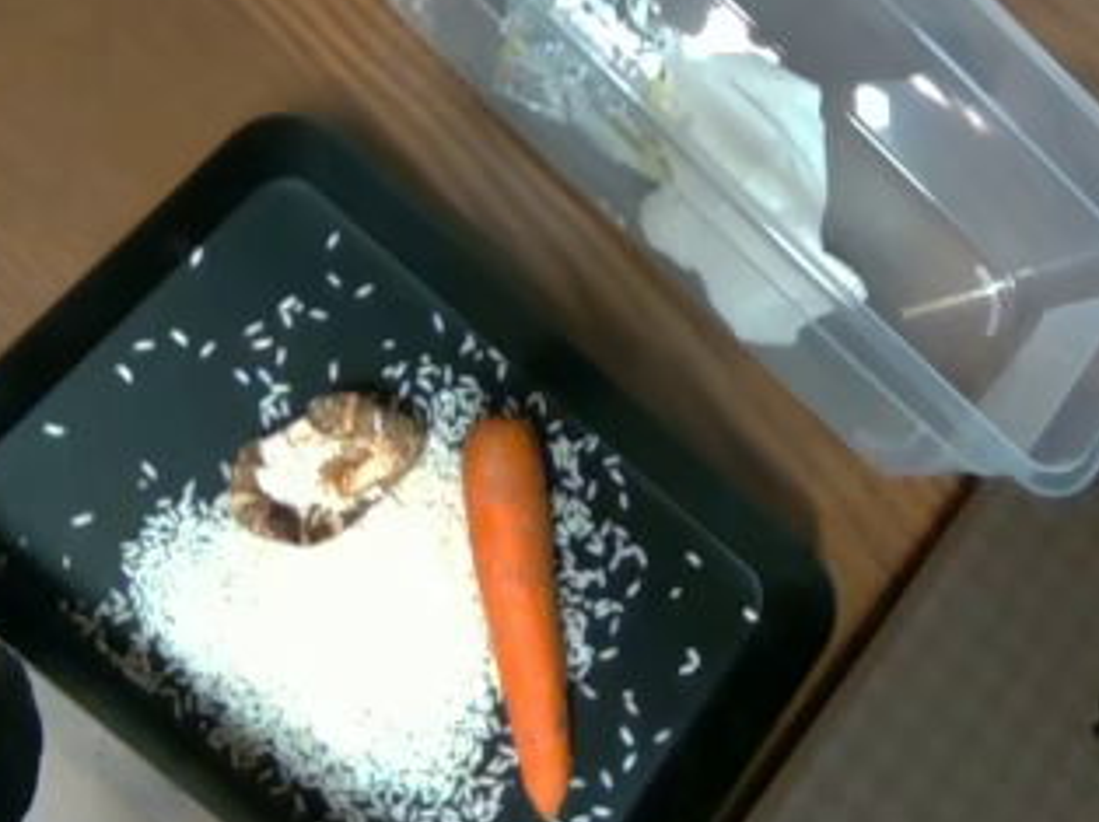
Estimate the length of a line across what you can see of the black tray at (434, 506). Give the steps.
Actual size ≈ 19.7 cm
Edge pixels: (193, 793), (570, 346)
Size in the image = √((570 − 193)² + (793 − 346)²) = 585 px
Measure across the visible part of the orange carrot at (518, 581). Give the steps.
Actual size ≈ 13.6 cm
Edge pixels: (494, 417), (554, 815)
Size in the image = √((554 − 494)² + (815 − 417)²) = 402 px
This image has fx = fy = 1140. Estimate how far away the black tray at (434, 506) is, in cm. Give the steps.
Depth = focal length × actual size ÷ size in the image = 1140 × 19.7 ÷ 585 = 38.4 cm
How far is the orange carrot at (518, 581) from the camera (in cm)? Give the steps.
Depth = focal length × actual size ÷ size in the image = 1140 × 13.6 ÷ 402 = 38.6 cm
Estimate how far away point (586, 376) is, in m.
0.430
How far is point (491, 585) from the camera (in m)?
0.388
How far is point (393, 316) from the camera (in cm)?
41.9
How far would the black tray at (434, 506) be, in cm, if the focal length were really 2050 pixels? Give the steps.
Depth = focal length × actual size ÷ size in the image = 2050 × 19.7 ÷ 585 = 69.0 cm
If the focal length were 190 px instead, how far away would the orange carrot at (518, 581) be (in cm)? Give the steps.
Depth = focal length × actual size ÷ size in the image = 190 × 13.6 ÷ 402 = 6.4 cm
